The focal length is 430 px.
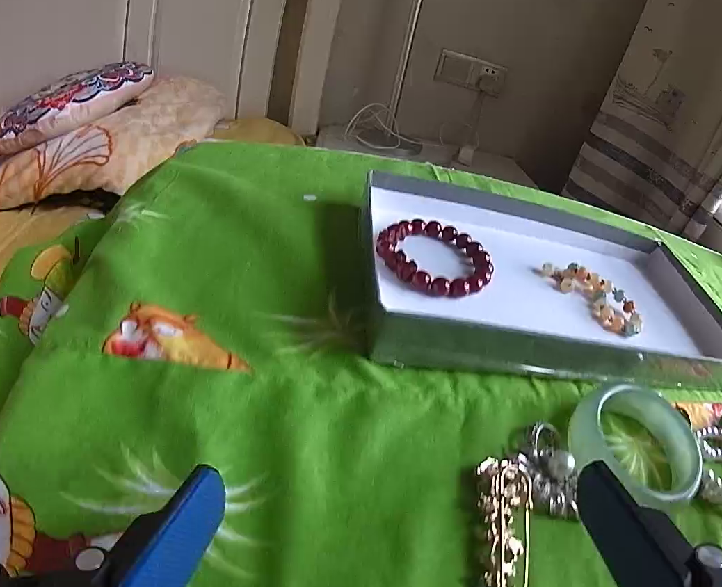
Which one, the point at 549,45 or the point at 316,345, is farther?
the point at 549,45

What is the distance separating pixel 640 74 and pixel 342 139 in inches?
26.59

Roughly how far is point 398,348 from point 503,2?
3.418 feet

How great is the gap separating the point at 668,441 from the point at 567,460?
0.080 m

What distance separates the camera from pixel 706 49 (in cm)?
54.7

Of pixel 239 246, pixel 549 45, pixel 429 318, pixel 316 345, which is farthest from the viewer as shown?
pixel 549 45

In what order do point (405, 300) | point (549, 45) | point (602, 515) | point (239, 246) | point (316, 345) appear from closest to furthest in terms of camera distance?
point (602, 515)
point (316, 345)
point (405, 300)
point (239, 246)
point (549, 45)

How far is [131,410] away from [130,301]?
6.6cm

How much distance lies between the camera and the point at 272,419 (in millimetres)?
163

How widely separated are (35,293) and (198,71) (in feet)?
2.707

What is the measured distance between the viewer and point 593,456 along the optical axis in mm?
155

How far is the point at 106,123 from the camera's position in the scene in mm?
637

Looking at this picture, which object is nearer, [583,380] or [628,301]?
[583,380]

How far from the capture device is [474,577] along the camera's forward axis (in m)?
0.121

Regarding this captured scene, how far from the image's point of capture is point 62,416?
143 millimetres

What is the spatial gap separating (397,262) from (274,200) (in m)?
0.118

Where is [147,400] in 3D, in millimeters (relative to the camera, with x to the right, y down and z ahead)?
(-90, 42, 158)

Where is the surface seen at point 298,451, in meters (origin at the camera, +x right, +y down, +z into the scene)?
(-0.024, 0.059, 0.154)

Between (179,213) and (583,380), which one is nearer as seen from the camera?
(583,380)

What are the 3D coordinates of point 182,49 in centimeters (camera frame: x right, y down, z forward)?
(-44.1, -60.3, 85.7)

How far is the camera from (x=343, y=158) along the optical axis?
41.1 cm

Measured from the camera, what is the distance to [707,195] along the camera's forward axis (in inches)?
21.41

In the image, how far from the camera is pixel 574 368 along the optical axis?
20.1cm
